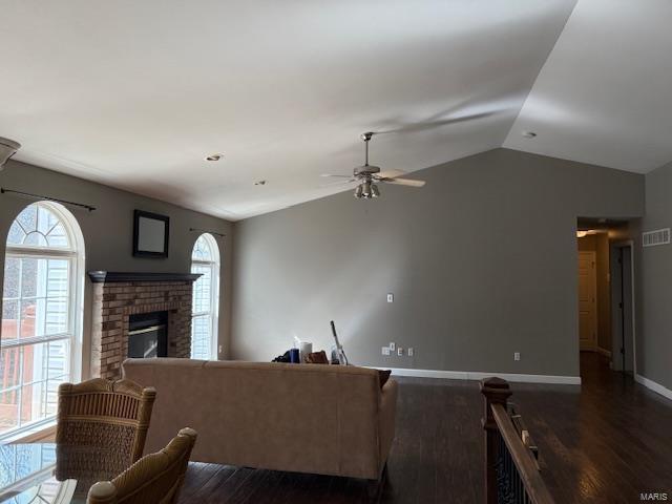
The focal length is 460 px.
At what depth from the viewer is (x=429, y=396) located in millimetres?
5820

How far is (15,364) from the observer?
390cm

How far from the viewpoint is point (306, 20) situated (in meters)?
2.61

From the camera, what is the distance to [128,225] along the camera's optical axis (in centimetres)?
517

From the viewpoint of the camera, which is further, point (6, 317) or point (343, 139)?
point (343, 139)

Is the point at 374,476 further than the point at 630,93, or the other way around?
the point at 630,93

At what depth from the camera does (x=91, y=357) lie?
14.8 feet

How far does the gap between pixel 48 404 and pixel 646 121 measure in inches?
256

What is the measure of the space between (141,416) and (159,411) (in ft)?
5.27

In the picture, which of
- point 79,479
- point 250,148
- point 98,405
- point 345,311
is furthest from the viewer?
point 345,311

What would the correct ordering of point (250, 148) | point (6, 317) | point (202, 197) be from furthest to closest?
point (202, 197), point (250, 148), point (6, 317)

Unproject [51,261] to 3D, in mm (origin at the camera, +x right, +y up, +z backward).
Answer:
(-2644, -93, -4285)

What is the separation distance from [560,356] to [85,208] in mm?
6346

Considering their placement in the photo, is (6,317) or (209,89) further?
(6,317)

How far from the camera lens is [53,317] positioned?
4293mm

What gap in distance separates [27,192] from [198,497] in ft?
9.26

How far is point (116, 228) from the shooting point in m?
4.97

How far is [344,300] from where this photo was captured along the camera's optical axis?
7.43m

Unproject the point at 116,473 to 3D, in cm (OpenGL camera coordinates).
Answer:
(-86, -87, -181)

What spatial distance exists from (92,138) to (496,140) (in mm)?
5092

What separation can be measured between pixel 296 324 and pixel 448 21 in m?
5.55

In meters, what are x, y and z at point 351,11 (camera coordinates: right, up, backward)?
(0.09, 1.37, -2.61)

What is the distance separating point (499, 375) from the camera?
22.2ft
